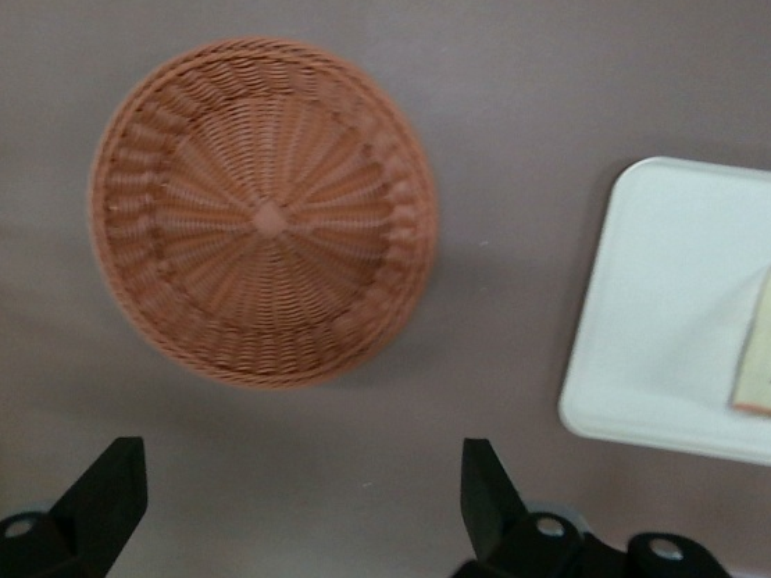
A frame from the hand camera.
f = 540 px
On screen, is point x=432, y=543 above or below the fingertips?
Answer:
Below
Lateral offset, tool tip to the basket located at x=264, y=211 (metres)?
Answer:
Left 0.061 metres
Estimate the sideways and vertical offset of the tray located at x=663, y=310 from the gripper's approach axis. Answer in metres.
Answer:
Right 0.304 metres; down 0.036 metres
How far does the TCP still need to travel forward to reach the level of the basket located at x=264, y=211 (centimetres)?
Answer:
33.6 centimetres
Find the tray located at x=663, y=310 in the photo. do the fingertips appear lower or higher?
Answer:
Lower
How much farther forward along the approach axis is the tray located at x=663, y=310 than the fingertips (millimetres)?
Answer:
327 millimetres
